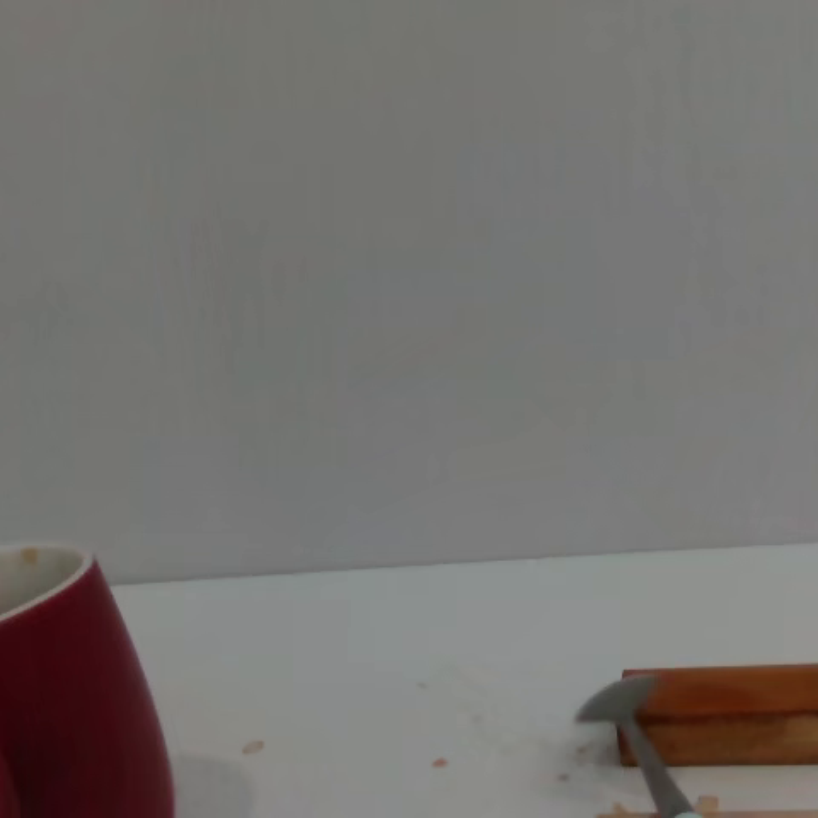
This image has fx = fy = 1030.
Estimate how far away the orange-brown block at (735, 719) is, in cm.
29.7
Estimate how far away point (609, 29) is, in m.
0.397
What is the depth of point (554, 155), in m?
0.413
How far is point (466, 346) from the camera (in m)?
0.443
